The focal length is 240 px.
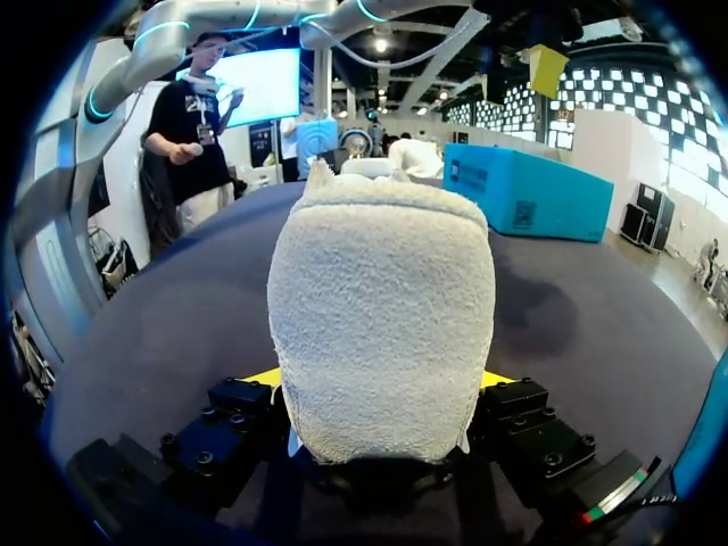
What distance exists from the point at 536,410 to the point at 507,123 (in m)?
7.75

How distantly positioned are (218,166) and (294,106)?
921mm

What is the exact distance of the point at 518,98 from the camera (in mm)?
4482

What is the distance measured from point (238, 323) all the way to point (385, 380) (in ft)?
0.58

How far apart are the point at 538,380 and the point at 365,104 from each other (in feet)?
25.08

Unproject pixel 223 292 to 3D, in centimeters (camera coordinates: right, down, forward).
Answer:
(-16.9, 1.4, 21.8)

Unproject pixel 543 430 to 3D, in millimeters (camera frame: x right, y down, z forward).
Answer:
(48, 44, 47)

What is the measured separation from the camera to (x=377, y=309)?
0.05m

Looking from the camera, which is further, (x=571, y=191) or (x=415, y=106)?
(x=415, y=106)

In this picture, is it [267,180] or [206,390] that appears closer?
[206,390]

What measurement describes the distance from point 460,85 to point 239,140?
6.47 m

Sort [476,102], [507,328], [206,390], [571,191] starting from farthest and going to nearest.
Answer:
[476,102], [571,191], [507,328], [206,390]

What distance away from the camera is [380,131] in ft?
9.22

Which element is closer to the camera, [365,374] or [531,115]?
[365,374]

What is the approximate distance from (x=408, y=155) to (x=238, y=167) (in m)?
2.96

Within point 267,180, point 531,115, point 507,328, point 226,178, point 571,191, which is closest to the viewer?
point 507,328

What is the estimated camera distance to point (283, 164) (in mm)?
3359

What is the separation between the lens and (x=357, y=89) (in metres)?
5.42

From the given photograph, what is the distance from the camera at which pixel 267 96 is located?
4.102 feet

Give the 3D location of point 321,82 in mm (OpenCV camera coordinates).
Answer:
(-1448, -4870, 4287)

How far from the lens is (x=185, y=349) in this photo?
5.81 inches

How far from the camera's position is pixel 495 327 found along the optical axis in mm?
179

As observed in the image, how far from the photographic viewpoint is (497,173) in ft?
1.10
